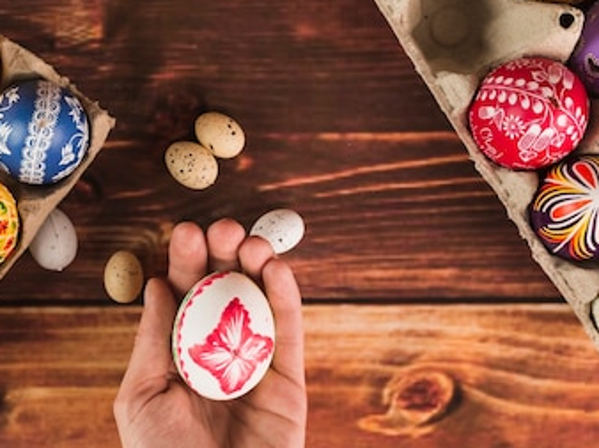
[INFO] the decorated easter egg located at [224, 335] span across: 4.3 centimeters.
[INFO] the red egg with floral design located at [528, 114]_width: 4.7 centimeters.
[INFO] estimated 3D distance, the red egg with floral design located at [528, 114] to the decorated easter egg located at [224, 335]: 15.8 centimeters.
